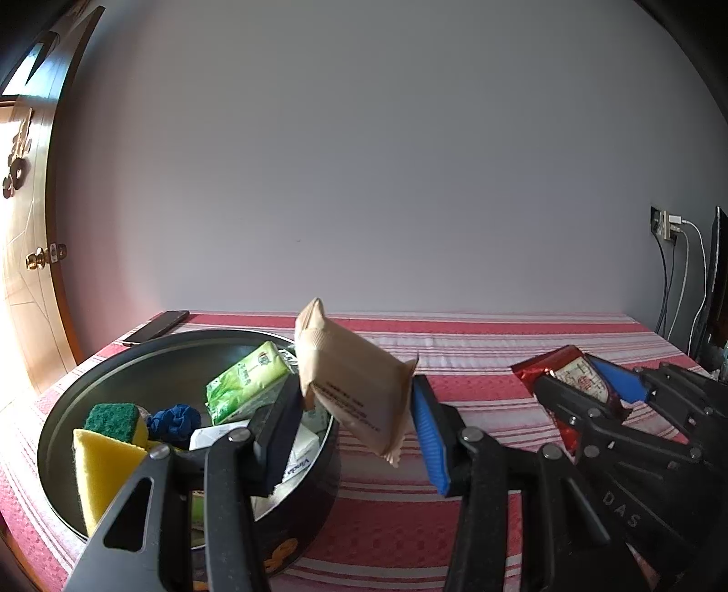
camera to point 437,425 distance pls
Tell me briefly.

Relative to the camera, point 437,425 sits at a depth of 8.1 cm.

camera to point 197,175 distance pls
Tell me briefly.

Relative to the camera, point 197,175 sits at a depth of 44.5 cm.

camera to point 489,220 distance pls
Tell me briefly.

Relative to the camera, point 489,220 sits at a depth of 44.2 cm.

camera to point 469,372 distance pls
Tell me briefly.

Relative to the camera, point 469,372 sits at a depth of 31.0 cm.

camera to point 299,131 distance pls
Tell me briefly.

Relative to the camera, point 299,131 sits at a depth of 41.2 cm.

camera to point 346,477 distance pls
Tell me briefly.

Relative to the camera, point 346,477 sits at a depth of 18.1 cm.

